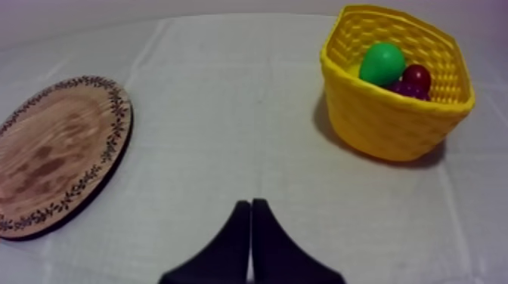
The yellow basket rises 10 centimetres from the table.
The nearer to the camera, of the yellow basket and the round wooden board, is the yellow basket.
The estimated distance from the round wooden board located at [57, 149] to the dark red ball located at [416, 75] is 52 centimetres.
